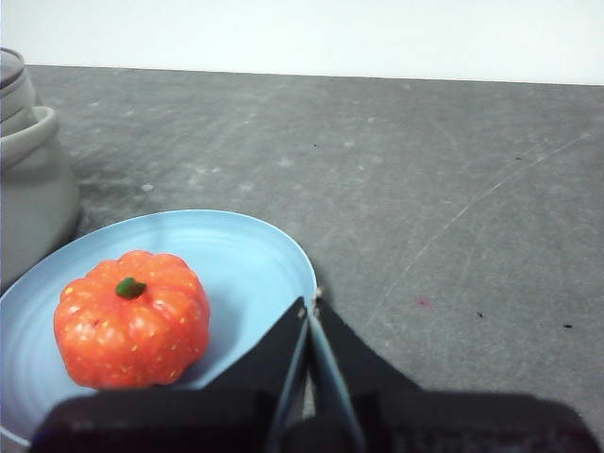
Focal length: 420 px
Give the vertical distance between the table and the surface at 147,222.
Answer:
2.2 cm
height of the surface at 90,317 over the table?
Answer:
5.7 cm
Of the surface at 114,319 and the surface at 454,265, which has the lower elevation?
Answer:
the surface at 454,265
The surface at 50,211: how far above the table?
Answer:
5.4 cm
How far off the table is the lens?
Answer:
21.2 cm
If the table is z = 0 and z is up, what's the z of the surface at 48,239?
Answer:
3.7 cm
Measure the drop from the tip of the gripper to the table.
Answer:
11.4 cm
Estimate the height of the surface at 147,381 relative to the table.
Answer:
2.8 cm
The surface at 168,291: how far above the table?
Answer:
5.6 cm
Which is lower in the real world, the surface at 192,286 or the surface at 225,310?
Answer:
the surface at 225,310
